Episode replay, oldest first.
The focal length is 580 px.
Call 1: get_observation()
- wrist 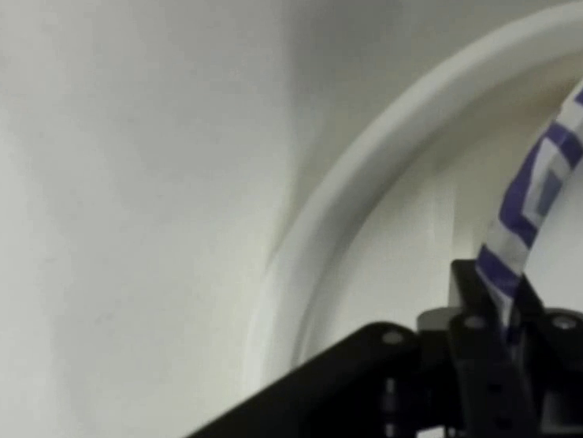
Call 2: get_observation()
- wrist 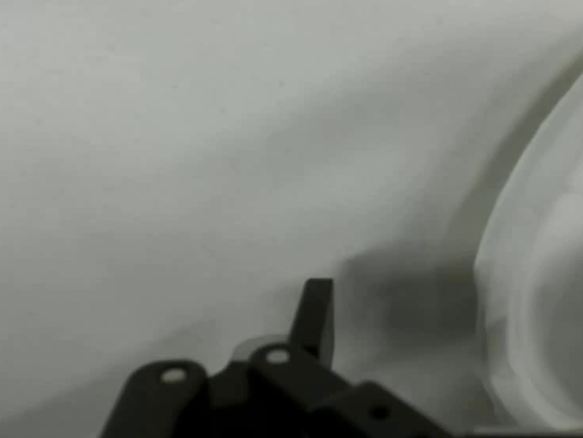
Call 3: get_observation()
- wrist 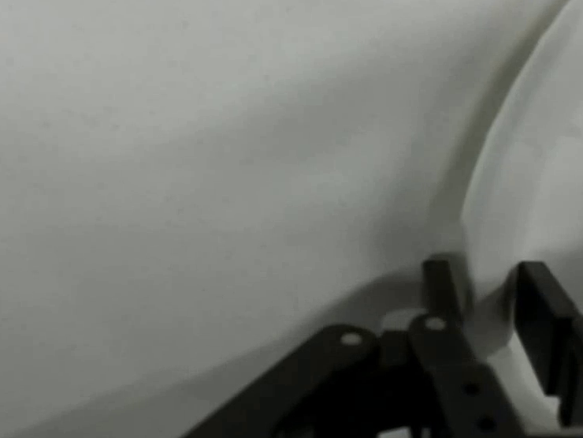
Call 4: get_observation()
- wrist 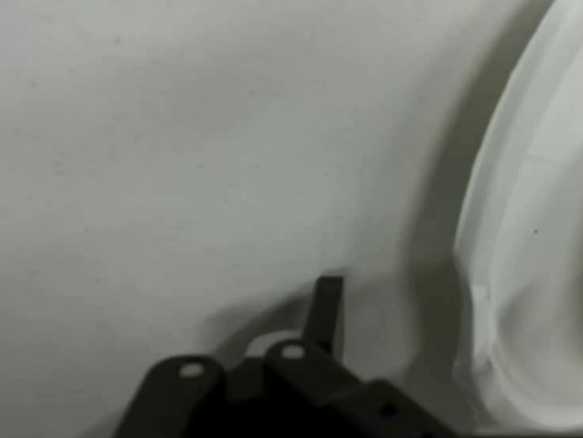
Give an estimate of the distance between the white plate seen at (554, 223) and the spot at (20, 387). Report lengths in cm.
15.4
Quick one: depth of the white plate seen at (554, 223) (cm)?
17.8
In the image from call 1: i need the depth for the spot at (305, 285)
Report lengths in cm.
16.2
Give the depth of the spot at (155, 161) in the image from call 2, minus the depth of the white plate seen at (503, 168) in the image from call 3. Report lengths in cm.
2.5
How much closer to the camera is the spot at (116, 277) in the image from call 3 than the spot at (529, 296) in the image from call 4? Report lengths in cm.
2.6
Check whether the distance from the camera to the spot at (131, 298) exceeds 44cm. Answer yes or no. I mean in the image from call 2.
no
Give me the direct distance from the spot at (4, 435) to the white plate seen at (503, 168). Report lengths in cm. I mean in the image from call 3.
16.1
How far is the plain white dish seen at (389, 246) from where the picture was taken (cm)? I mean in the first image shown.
16.9
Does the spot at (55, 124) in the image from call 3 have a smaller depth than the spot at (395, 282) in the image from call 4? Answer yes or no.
yes
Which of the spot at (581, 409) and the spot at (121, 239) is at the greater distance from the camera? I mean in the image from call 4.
spot at (581, 409)
